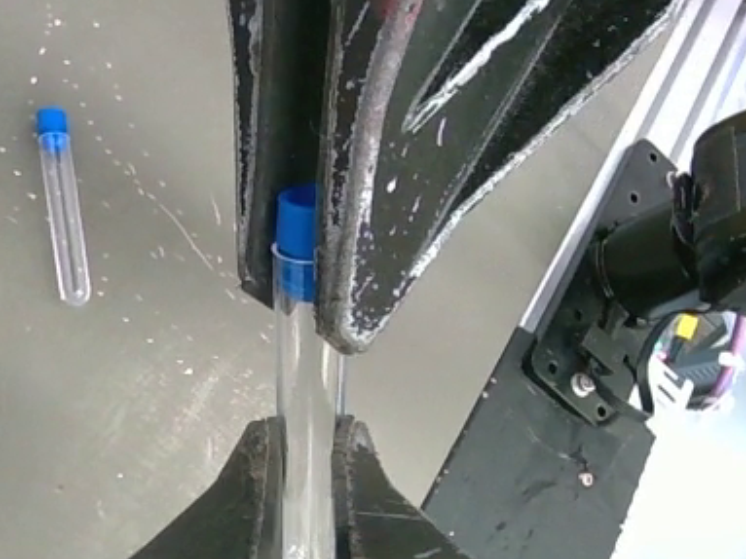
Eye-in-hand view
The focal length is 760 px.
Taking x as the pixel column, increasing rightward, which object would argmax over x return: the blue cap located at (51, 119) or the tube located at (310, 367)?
the tube
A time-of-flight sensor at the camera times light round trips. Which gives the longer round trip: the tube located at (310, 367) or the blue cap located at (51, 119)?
the blue cap
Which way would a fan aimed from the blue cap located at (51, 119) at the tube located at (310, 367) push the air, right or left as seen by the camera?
right
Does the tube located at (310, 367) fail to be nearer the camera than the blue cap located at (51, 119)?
no
